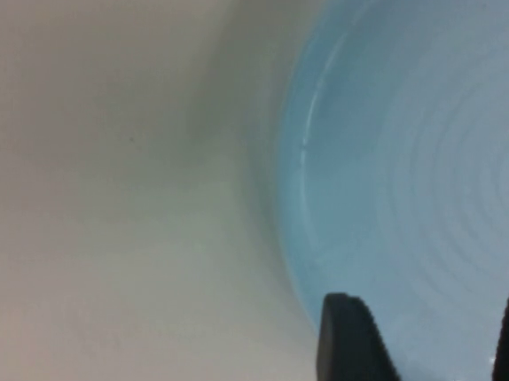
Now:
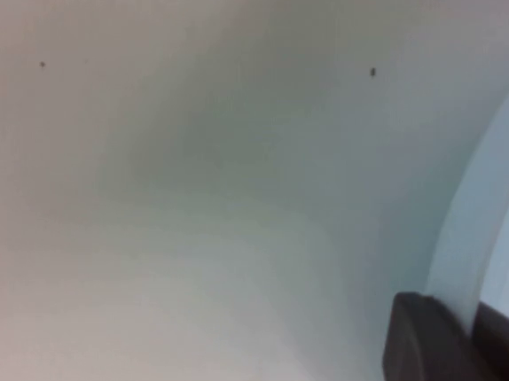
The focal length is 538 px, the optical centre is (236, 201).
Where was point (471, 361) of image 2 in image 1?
on the gripper
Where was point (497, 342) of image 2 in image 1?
on the gripper
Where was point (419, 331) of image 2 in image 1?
on the gripper
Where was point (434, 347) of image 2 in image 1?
on the gripper
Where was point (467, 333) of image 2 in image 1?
on the gripper
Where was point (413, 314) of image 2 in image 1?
on the gripper
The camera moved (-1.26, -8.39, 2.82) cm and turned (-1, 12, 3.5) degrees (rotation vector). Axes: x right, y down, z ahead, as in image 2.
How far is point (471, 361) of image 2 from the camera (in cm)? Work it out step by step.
Match in image 1: it moves with the camera, so can't triangulate
Estimated depth: about 8.6 cm
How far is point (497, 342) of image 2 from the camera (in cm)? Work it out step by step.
Match in image 1: it moves with the camera, so can't triangulate
Estimated depth: about 9.6 cm
